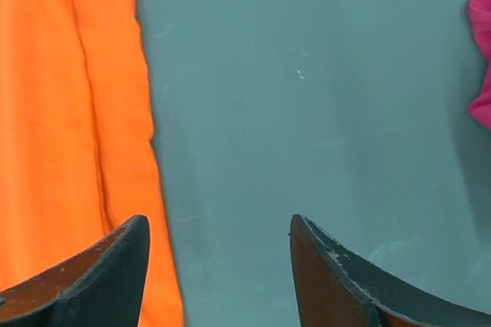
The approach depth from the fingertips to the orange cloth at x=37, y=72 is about 0.201 m.
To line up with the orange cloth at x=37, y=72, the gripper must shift left.
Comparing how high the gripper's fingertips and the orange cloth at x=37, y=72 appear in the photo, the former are lower.
